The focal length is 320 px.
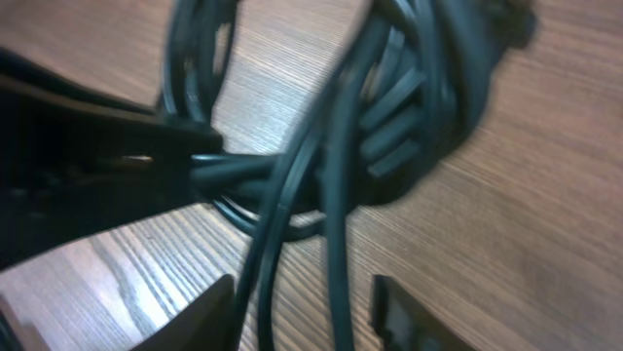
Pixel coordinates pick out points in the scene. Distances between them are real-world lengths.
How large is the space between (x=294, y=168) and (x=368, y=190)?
1.9 centimetres

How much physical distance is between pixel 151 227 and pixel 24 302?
0.512ft

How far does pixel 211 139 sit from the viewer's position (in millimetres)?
76

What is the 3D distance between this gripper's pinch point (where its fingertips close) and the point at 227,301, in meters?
0.024

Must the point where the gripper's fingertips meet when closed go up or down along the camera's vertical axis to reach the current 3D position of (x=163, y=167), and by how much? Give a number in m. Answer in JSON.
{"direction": "up", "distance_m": 0.036}

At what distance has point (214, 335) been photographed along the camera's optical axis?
0.075 m

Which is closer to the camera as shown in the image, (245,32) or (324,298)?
(324,298)

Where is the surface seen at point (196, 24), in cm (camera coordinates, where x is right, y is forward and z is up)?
(-3.4, 9.6, 4.6)

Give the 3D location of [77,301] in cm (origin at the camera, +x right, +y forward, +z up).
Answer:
(-22.0, 29.7, -12.1)

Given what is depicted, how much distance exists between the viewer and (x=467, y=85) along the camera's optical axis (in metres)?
0.069

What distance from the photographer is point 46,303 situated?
0.307 meters

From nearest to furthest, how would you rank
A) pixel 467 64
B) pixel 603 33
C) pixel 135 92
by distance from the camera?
pixel 467 64 → pixel 603 33 → pixel 135 92

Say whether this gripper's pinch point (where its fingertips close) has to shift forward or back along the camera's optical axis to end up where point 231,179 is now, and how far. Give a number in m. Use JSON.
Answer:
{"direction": "back", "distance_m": 0.020}

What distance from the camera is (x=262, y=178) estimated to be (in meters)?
0.075

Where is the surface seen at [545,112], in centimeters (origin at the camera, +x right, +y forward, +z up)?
(17.8, 23.4, 4.7)

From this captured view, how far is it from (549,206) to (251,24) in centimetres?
32.5

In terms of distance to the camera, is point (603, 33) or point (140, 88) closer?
point (603, 33)

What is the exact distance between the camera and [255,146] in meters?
0.296

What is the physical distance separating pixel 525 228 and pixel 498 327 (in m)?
0.068

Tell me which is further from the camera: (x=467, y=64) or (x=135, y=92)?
(x=135, y=92)

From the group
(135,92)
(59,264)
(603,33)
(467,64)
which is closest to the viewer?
(467,64)

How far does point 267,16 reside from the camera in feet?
1.138

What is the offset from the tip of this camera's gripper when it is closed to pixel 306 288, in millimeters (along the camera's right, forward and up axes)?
(-1, 148, -52)

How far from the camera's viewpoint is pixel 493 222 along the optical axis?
22.1cm

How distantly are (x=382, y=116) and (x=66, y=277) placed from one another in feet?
1.210

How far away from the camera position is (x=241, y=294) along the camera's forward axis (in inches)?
3.41

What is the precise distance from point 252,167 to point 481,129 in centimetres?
22.7
